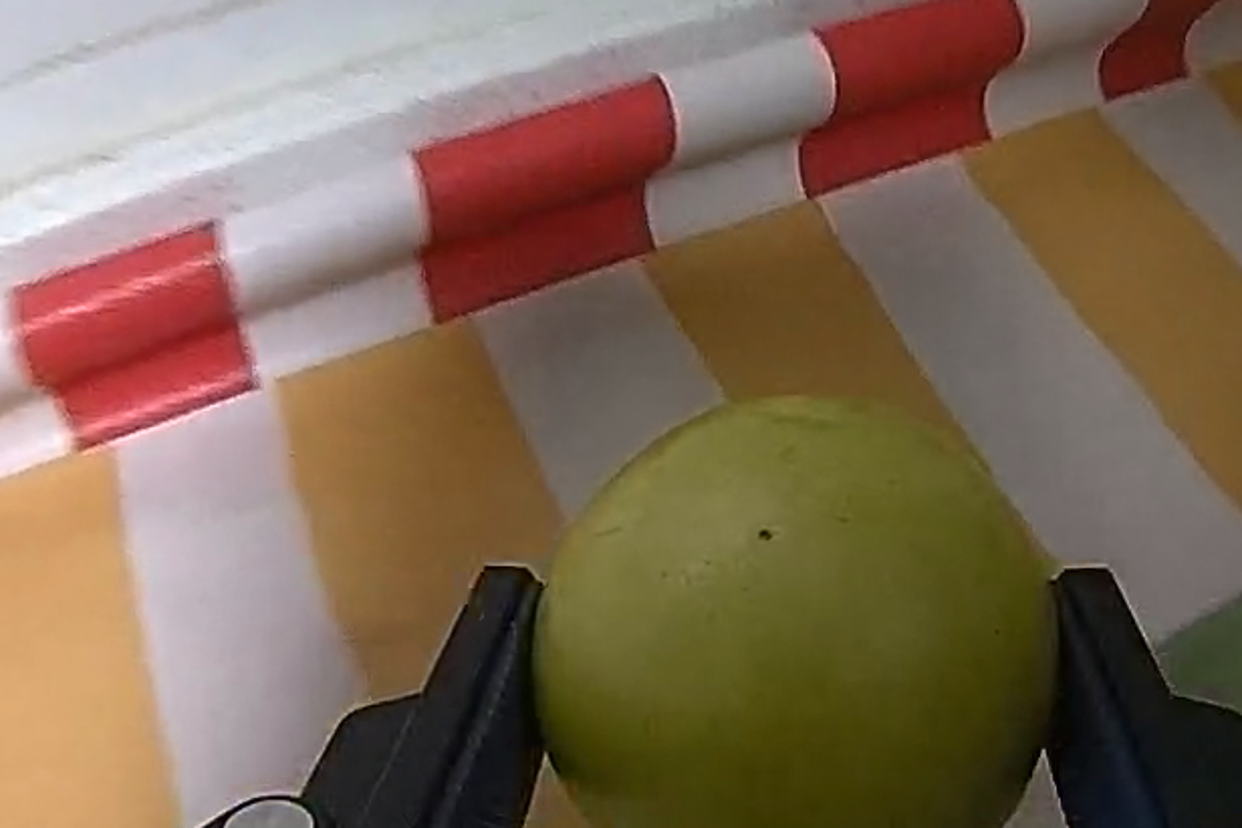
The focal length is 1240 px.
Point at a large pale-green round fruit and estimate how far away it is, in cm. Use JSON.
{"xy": [801, 617], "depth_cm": 9.6}
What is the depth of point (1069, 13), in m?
0.238
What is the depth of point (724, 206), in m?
0.235
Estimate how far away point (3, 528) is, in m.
0.181
